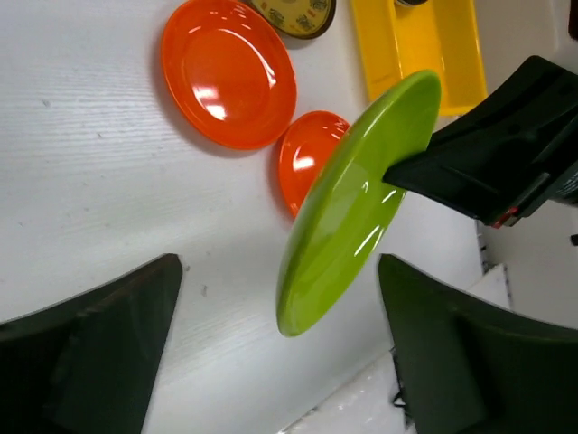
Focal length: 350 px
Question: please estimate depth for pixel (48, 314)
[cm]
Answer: 8.5 cm.

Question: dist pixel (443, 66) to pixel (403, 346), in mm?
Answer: 640 mm.

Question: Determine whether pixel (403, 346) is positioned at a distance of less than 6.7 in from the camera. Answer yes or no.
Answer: Yes.

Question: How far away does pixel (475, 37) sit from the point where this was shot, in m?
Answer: 0.581 m.

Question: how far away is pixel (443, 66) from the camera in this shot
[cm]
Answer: 62.2 cm.

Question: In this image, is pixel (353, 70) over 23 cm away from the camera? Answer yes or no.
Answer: Yes.

